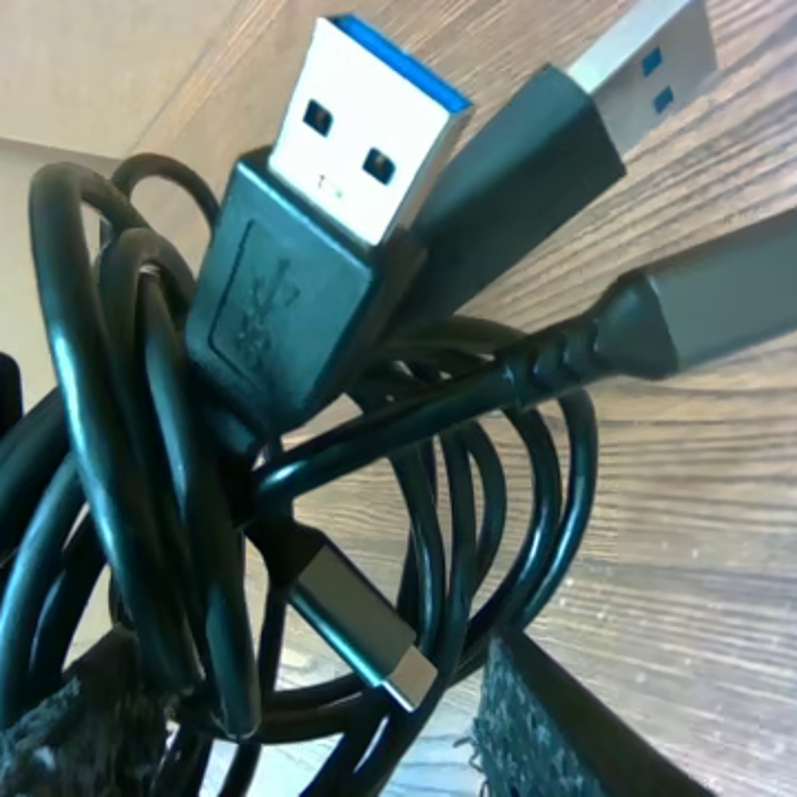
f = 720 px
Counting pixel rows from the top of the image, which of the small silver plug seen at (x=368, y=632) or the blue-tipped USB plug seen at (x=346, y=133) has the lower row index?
the blue-tipped USB plug
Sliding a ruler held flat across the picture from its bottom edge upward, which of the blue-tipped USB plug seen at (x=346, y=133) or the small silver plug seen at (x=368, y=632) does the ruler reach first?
the small silver plug
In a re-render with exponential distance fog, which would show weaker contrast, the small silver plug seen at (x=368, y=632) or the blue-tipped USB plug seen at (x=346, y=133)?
the small silver plug
